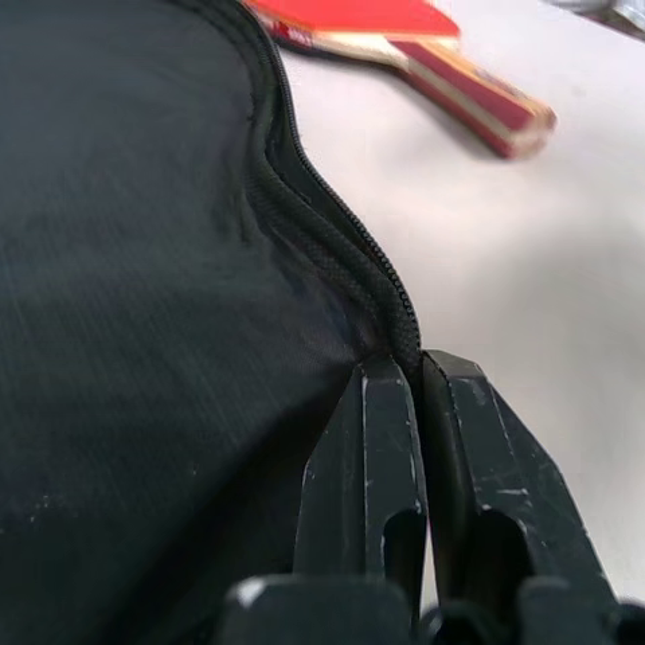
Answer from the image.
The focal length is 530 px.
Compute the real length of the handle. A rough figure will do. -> Roughly 9 cm.
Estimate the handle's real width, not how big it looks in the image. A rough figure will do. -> Roughly 3 cm.
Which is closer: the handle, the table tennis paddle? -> The handle.
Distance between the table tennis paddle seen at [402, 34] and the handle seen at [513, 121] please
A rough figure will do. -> Roughly 10 cm.
